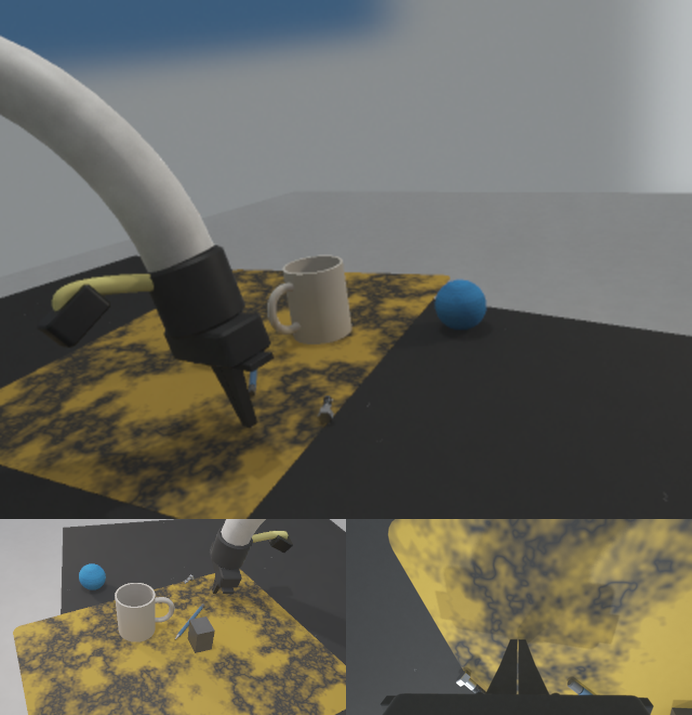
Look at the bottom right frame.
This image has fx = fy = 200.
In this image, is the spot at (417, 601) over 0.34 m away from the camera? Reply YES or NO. NO
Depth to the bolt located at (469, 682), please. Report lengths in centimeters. Around 18.6 cm
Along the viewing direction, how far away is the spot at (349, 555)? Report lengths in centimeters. Around 15.3 cm
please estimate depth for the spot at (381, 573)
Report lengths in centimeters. Around 15.6 cm
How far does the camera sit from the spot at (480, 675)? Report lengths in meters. Around 0.192 m
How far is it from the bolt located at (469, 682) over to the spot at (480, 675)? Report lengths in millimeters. Around 12 mm
